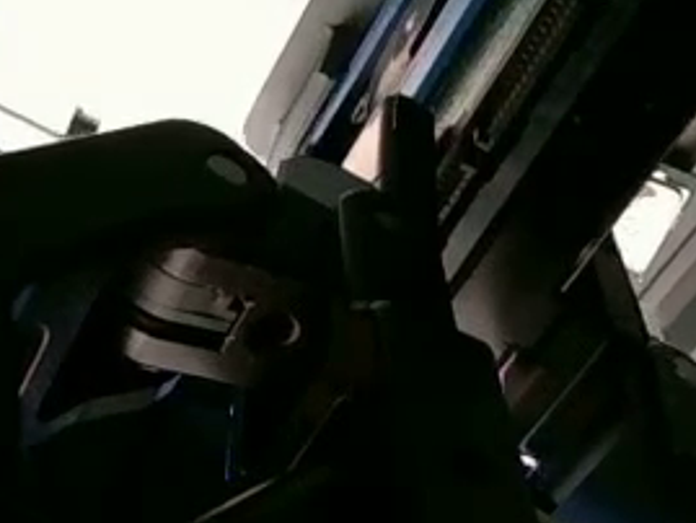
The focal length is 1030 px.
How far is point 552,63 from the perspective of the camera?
0.423 ft

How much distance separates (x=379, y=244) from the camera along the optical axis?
0.113 metres

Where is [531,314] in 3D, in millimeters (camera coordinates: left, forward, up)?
(-24, 135, -7)

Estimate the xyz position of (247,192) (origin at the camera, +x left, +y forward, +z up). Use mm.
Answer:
(11, 111, 7)

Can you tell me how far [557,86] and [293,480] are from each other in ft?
0.213

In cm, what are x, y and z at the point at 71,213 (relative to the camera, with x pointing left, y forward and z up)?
(2.6, 9.6, 0.4)

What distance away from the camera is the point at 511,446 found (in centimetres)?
8.8

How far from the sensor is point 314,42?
0.300 metres

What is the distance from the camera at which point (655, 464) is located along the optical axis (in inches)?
4.27

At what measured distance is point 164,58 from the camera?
0.310m

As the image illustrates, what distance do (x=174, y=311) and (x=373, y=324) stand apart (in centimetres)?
2.3

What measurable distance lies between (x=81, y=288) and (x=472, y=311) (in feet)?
0.183

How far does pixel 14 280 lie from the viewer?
86 mm

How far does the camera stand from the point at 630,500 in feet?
0.371

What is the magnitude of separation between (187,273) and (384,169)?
37mm

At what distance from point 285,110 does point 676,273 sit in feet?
0.428

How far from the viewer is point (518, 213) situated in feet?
0.423

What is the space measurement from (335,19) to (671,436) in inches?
8.30
